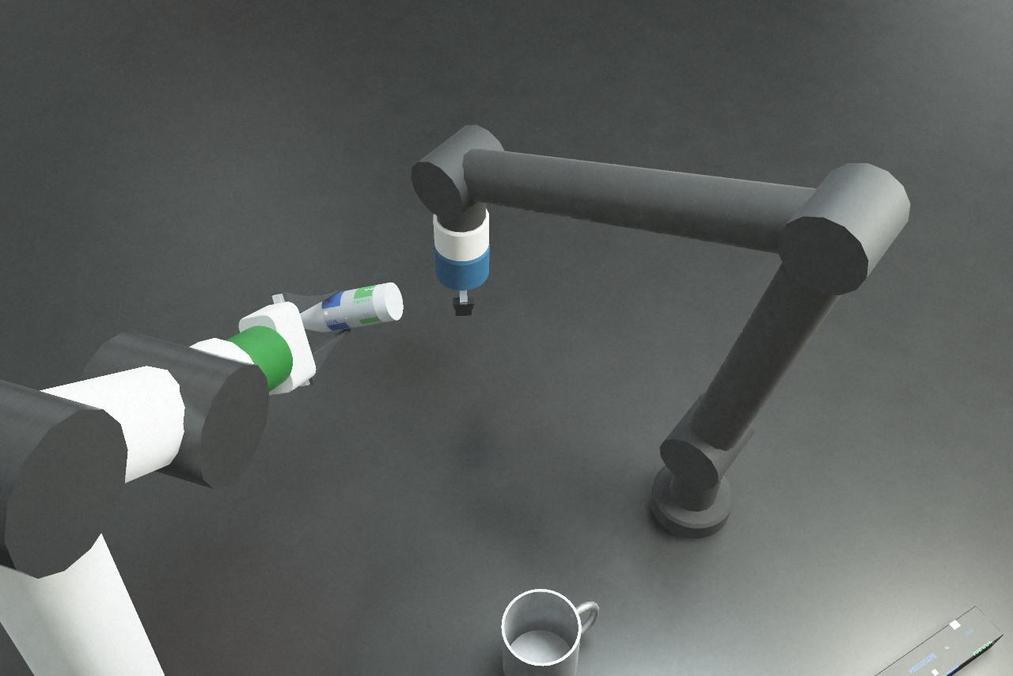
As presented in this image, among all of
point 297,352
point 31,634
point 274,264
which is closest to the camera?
point 31,634

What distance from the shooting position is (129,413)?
669mm

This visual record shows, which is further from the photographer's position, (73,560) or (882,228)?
(882,228)

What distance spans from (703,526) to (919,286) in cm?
61.6

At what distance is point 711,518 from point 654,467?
0.396 feet

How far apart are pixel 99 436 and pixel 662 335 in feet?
3.251

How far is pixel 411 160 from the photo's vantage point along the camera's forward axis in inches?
68.11

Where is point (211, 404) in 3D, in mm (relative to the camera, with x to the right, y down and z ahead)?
(-234, 53, 731)

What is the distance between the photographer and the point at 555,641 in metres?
1.120

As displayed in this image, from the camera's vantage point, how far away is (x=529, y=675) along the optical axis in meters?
1.020

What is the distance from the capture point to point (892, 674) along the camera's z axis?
1054mm

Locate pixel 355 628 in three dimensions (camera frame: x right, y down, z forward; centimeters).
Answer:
(-18.6, 35.9, 113.8)

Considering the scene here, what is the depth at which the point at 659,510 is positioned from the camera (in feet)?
3.958

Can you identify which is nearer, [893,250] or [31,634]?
[31,634]

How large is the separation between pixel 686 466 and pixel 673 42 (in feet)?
3.874

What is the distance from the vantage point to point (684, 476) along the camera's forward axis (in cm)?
112.8

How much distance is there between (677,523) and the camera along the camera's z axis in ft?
3.910
